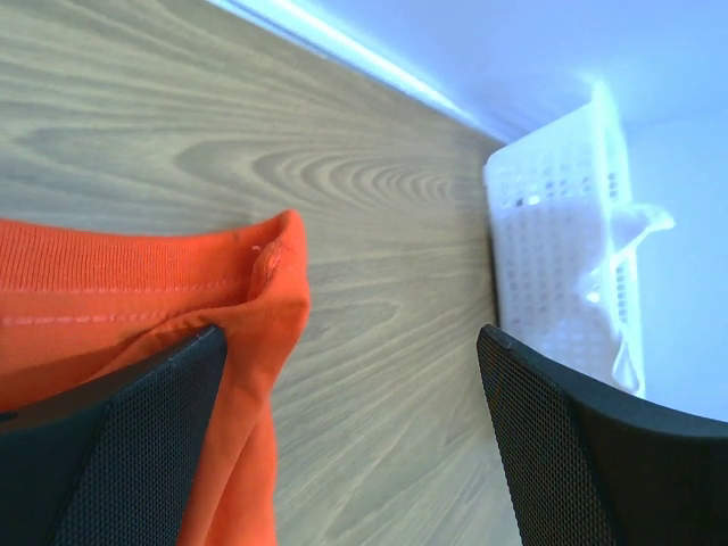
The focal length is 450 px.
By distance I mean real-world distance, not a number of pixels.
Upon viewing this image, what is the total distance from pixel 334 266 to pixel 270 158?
0.202 feet

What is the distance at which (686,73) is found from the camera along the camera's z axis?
36.9 centimetres

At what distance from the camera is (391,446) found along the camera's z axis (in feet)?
0.85

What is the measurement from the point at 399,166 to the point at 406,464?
186 mm

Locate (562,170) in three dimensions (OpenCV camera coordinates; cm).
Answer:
(15.6, -8.6, 35.3)

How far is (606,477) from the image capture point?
0.224ft

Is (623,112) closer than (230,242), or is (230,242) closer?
(230,242)

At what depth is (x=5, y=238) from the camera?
110 mm

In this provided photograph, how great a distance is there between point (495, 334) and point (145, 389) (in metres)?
0.09

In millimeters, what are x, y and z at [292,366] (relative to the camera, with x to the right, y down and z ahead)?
(-32, 39, 196)

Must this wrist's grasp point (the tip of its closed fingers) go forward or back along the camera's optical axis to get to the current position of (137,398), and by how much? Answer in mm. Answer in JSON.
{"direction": "back", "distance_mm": 56}

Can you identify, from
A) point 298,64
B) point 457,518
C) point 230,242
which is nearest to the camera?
point 230,242

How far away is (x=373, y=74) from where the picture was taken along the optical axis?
26.4cm

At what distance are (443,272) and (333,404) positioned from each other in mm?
149

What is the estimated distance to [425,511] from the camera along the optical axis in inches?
11.38

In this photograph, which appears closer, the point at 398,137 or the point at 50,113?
the point at 50,113

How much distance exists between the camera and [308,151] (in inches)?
8.32

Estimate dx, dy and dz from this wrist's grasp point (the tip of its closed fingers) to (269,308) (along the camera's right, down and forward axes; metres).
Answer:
(-0.028, -0.008, 0.006)

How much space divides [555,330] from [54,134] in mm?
360

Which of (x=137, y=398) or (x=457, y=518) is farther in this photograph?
(x=457, y=518)

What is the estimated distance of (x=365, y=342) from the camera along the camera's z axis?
24.3 centimetres

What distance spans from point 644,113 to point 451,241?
30.4 cm

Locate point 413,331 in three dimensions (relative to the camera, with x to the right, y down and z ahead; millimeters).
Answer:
(30, 34, 288)

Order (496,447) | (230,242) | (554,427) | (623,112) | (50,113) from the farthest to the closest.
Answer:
(623,112) → (496,447) → (230,242) → (50,113) → (554,427)

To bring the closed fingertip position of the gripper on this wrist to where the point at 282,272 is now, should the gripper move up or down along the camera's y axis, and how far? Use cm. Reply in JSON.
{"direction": "up", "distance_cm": 2.1}

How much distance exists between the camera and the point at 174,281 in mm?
145

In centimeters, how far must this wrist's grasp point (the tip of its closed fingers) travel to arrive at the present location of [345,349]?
8.0
